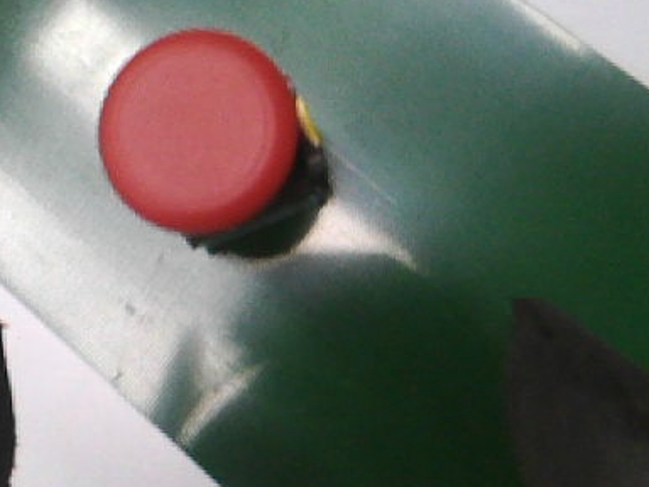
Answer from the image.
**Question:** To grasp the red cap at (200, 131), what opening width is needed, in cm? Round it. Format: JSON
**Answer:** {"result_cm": 3}

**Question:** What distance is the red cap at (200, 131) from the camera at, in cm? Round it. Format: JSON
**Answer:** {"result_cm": 14}

